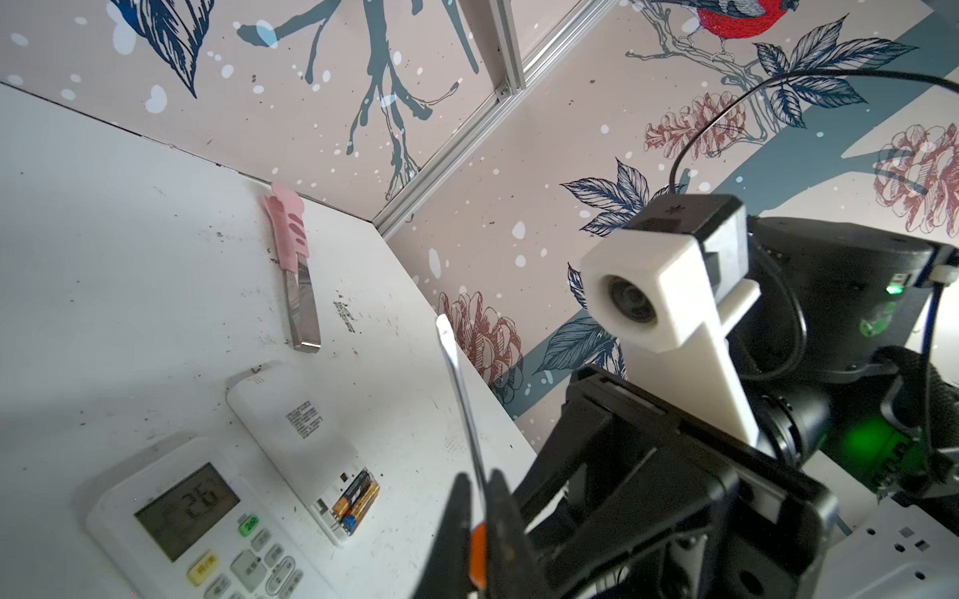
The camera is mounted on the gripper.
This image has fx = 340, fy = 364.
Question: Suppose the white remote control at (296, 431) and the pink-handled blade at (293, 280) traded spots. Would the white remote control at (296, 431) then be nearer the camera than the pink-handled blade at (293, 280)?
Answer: no

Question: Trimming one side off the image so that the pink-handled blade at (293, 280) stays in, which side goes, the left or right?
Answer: right

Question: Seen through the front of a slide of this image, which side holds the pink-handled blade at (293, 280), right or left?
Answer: left

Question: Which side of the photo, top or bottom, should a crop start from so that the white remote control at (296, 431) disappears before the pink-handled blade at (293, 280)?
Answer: bottom

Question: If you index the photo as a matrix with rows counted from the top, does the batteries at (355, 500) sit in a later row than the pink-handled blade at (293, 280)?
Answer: yes

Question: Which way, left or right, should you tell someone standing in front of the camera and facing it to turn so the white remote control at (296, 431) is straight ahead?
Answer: right

